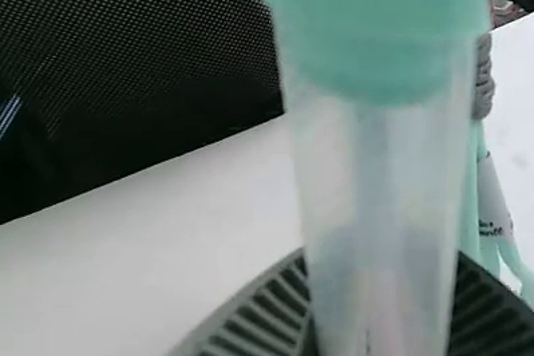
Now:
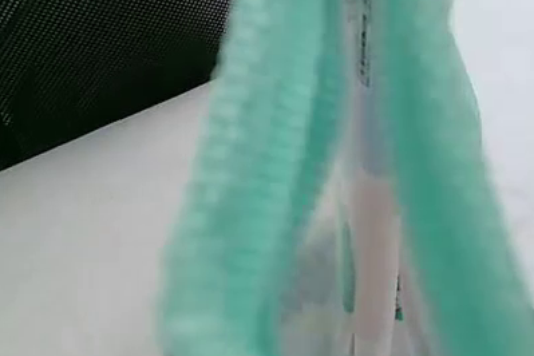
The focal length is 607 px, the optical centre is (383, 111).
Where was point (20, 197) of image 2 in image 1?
[60, 239]
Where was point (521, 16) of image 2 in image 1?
out of view
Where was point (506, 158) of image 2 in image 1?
out of view
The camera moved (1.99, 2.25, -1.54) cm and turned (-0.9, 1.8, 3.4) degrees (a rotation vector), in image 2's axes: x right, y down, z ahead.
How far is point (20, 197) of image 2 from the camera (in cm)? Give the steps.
Match in image 1: (60, 239)
Lens distortion: small
With the camera's turn undone = (60, 239) rotated by (0.9, -1.8, -3.4) degrees = (44, 251)
Disparity in y = 251 - 197 = 54 px
Pixels from centre = 251 - 111 = 140 px
Depth = (focal length × move down - pixels from centre × move ahead) / disparity = (607 × 2.25 - 140 × (-1.54)) / 54 = (1365.75 - (-215.6)) / 54 = 1581.35 / 54 = 29.3 cm
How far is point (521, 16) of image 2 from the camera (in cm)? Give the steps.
Match in image 1: out of view, so can't triangulate
Depth ≈ 34.3 cm
